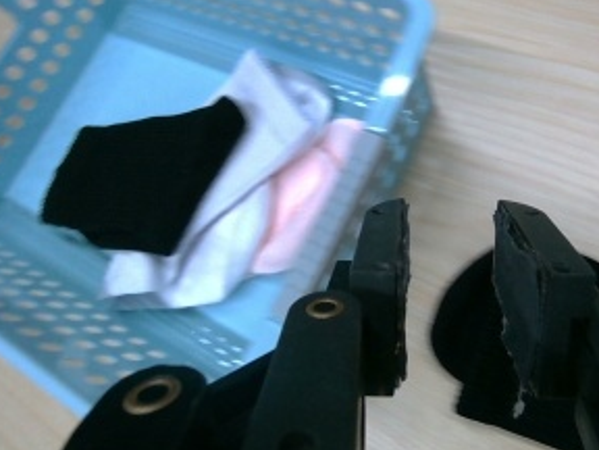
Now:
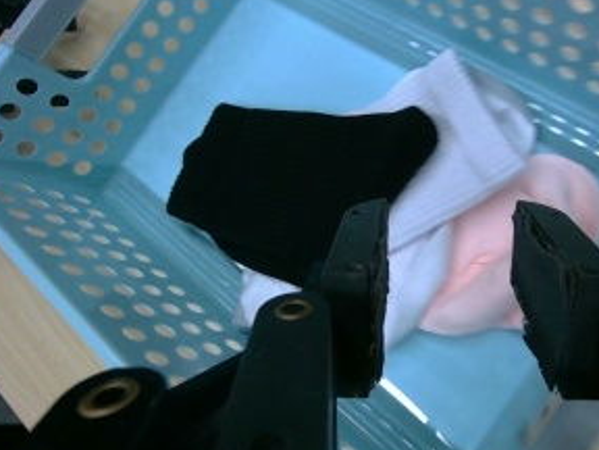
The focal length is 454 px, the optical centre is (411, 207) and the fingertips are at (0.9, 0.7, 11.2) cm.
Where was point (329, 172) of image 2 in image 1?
[163, 158]
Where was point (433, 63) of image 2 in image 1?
[240, 63]
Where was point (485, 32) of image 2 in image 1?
[284, 35]
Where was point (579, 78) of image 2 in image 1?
[352, 56]
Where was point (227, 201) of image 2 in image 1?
[88, 199]
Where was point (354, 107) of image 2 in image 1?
[187, 108]
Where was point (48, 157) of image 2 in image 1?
out of view
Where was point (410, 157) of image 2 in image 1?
[226, 135]
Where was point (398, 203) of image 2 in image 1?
[222, 173]
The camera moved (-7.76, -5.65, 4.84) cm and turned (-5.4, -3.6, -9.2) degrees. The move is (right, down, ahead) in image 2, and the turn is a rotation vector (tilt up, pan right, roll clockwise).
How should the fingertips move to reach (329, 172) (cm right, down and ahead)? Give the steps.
Same point in image 1: (163, 158)
Lens distortion: small
With the camera's turn undone = (163, 158) rotated by (5.4, 3.6, 9.2) degrees = (209, 80)
Shift in x = 209 - 329 = -120 px
Pixels from centre = 209 - 411 = -202 px
Depth = (focal length * move right - pixels from centre * move ahead) / shift = (454 * (-7.76) - (-202) * 4.84) / (-120) = (-3523.04 - (-977.68)) / (-120) = -2545.36 / (-120) = 21.2 cm
Right of the camera = (x - centre x) * depth / focal length = (329 - 411) * 21.2 / 454 = -3.8 cm
Down from the camera = (y - centre y) * depth / focal length = (172 - 207) * 21.2 / 454 = -1.6 cm
Offset = (right, down, depth) - fingertips = (-3.8, -1.6, 21.2) - (0.9, 0.7, 11.2) = (-4.7, -2.3, 10.0) cm
If I closed now, would that point be between the fingertips? no
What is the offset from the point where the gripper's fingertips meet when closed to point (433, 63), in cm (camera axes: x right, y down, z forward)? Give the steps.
Same point in image 1: (240, 63)
Lens distortion: small
With the camera's turn undone = (240, 63) rotated by (5.4, 3.6, 9.2) degrees = (295, -6)
Shift in x = 295 - 433 = -138 px
Pixels from centre = 295 - 411 = -116 px
Depth = (focal length * move right - pixels from centre * move ahead) / shift = (454 * (-7.76) - (-116) * 4.84) / (-138) = (-3523.04 - (-561.44)) / (-138) = -2961.6 / (-138) = 21.5 cm
Right of the camera = (x - centre x) * depth / focal length = (433 - 411) * 21.5 / 454 = 1.0 cm
Down from the camera = (y - centre y) * depth / focal length = (63 - 207) * 21.5 / 454 = -6.8 cm
Offset = (right, down, depth) - fingertips = (1.0, -6.8, 21.5) - (0.9, 0.7, 11.2) = (0.1, -7.5, 10.3) cm
If I closed now, would that point be between the fingertips? no
